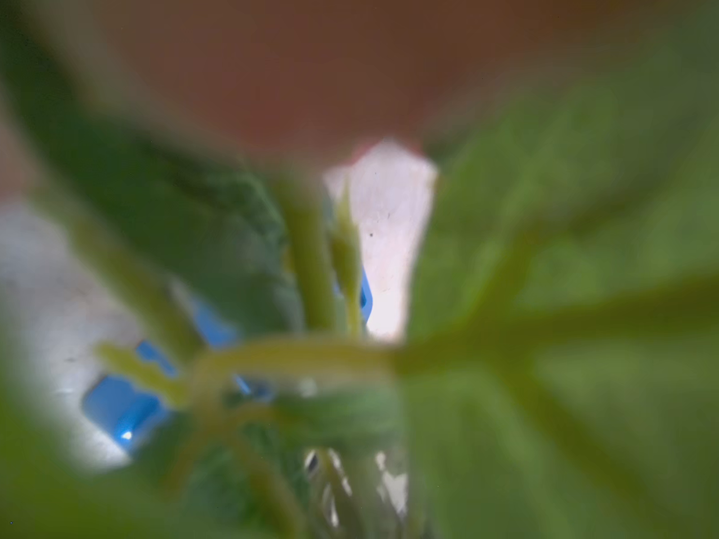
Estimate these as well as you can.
| the spot at x=85, y=330 z distance from camera | 10.2 cm |
| the spot at x=77, y=289 depth estimate | 9.9 cm |
| the spot at x=48, y=258 distance to camera | 9.2 cm |
| range the spot at x=48, y=258 to the spot at x=59, y=345 | 2.7 cm |
